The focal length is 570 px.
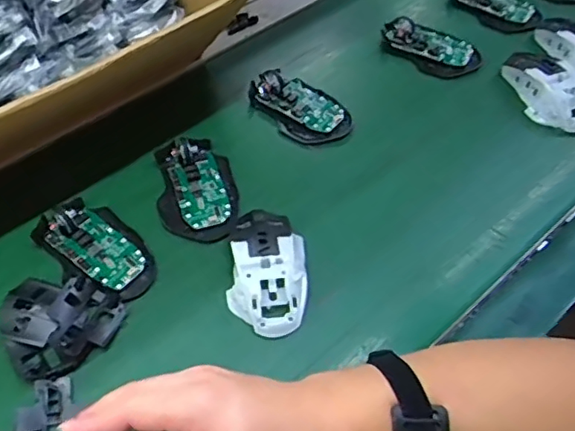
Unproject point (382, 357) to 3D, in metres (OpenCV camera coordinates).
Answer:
(0.068, 0.101, 0.406)

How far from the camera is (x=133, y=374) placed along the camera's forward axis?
43.5cm

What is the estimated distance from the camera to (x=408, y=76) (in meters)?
0.65

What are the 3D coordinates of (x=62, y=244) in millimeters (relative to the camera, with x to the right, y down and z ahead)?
(-195, 25, 487)

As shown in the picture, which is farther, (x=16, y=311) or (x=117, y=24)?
(x=117, y=24)

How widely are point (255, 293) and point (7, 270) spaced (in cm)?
21.9

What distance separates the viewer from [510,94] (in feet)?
2.05

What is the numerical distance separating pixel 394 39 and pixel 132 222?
370mm

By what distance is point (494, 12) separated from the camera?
706 millimetres

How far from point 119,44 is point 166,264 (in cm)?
25.0

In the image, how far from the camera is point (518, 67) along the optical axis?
0.62 meters

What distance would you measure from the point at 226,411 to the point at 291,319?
0.14 m

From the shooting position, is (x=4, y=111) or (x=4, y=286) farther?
(x=4, y=111)

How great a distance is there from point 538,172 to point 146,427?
1.491ft

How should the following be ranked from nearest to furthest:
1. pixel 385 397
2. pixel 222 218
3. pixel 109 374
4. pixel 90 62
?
1. pixel 385 397
2. pixel 109 374
3. pixel 222 218
4. pixel 90 62

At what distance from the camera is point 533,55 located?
627mm

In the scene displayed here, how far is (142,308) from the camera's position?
1.524ft

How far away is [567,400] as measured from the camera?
0.36 meters

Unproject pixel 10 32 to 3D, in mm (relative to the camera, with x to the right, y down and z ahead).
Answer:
(-264, -175, 532)

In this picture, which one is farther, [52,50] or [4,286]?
[52,50]

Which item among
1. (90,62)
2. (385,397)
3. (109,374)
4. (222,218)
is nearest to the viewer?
(385,397)

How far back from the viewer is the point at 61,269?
48.3 cm

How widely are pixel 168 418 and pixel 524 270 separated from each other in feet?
1.11
